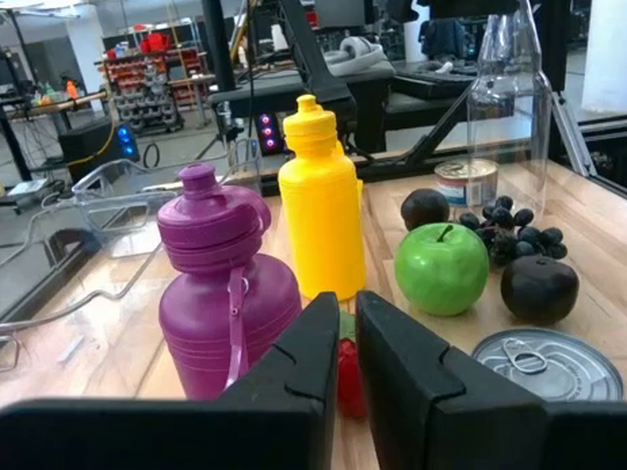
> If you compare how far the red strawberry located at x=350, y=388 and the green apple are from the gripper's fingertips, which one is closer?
red strawberry
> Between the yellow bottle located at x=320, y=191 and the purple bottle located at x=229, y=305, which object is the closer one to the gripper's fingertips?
purple bottle
